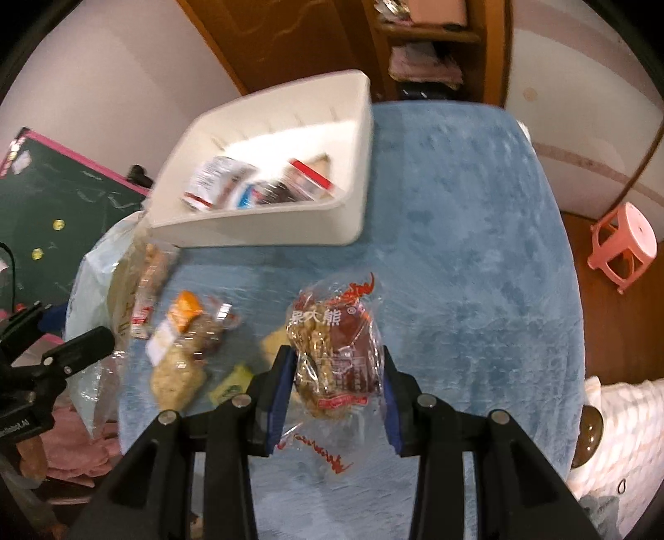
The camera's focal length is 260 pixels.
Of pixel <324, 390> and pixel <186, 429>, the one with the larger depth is pixel <324, 390>.
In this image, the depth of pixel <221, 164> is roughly 32.3 cm.
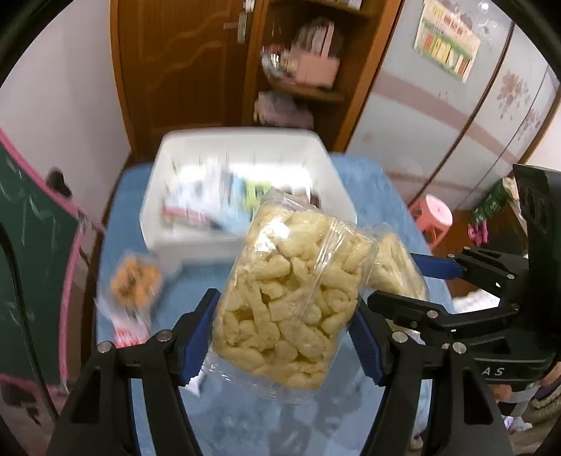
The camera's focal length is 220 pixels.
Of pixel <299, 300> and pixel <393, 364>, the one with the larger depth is pixel <299, 300>.
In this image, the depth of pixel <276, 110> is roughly 106.1 cm.
